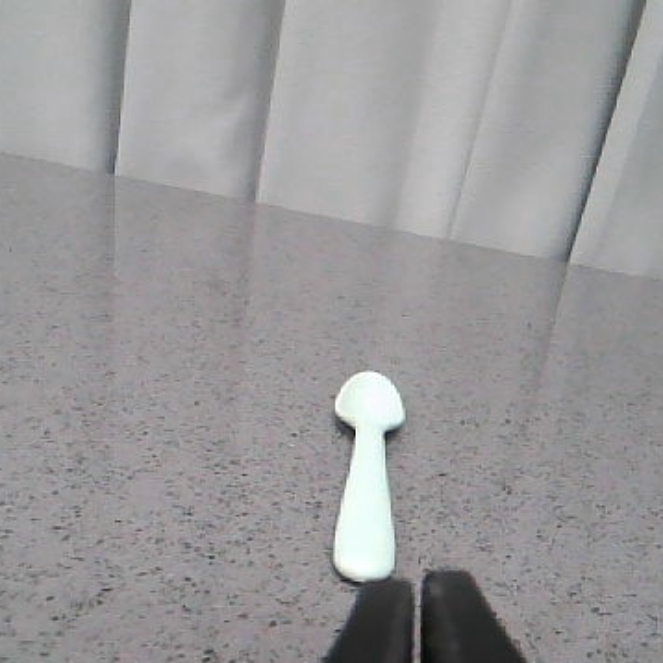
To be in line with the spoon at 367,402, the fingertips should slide 0.014m to the left.
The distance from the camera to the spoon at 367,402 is 0.421m.
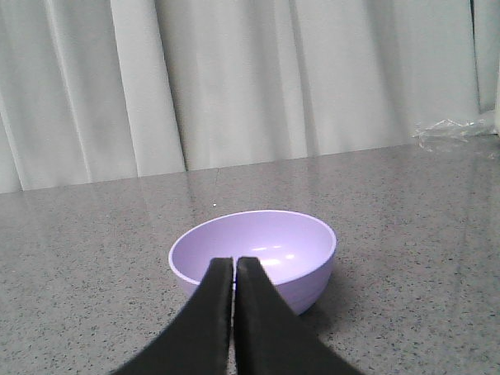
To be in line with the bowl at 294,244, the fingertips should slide 0.055m to the right.
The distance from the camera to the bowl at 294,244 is 0.369m.
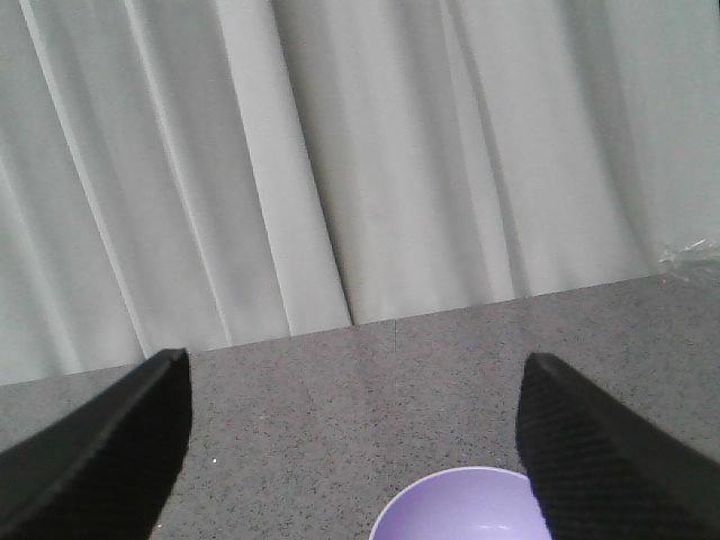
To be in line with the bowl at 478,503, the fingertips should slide 0.087m to the right.
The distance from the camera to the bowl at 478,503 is 0.403m.
